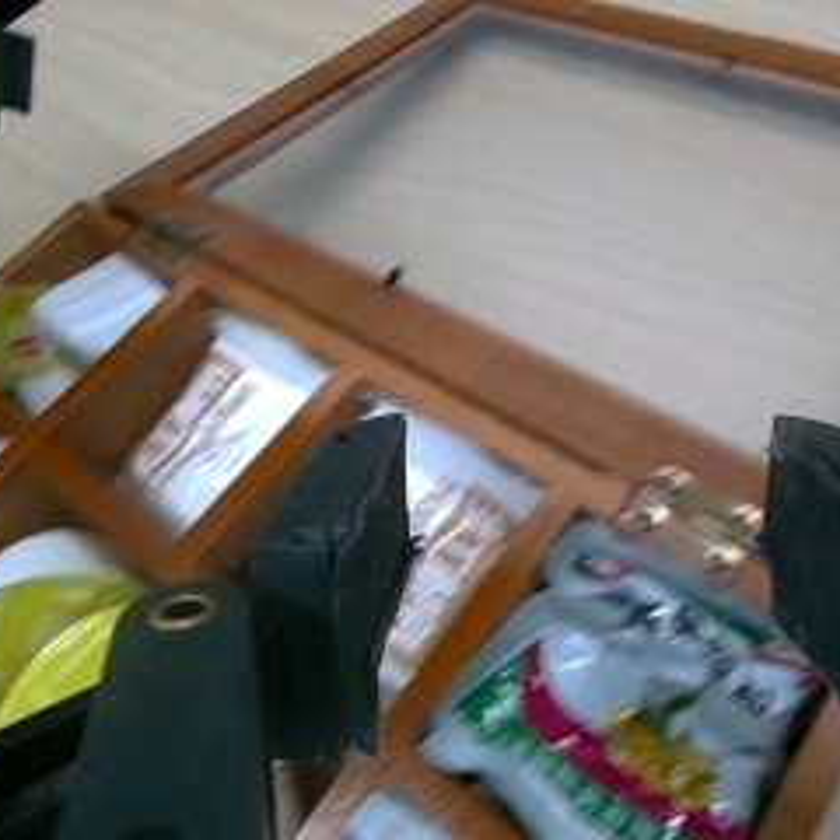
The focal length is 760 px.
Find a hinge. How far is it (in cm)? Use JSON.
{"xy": [694, 519], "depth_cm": 14.8}
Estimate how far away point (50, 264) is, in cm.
23.4
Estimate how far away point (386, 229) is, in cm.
28.0
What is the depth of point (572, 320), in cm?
24.3
